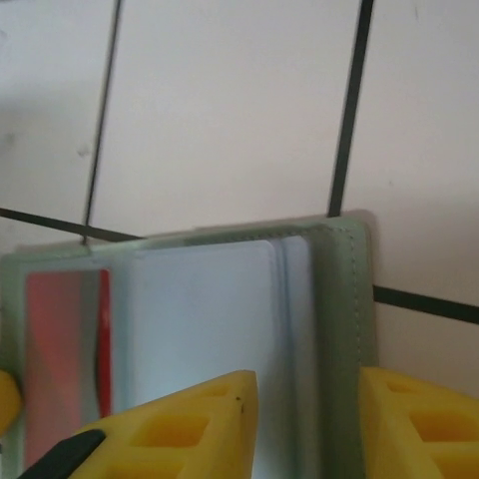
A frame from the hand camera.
> Relative to the claw's center line in the wrist camera, how far up or down is the stitched green cover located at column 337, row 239?
up: 2.9 centimetres
> side-to-side offset of the stitched green cover from fingertips
right: 0.8 centimetres
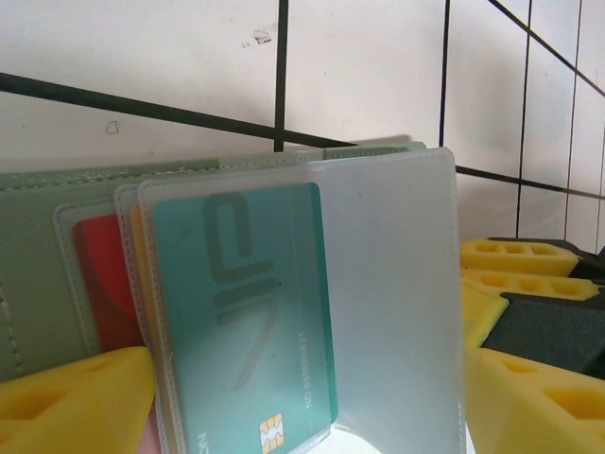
> Relative to the claw's center line in the wrist camera, how far up or down is the teal VIP credit card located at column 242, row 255?
up: 1.9 centimetres
> side-to-side offset of the teal VIP credit card from fingertips
left: 1.8 centimetres
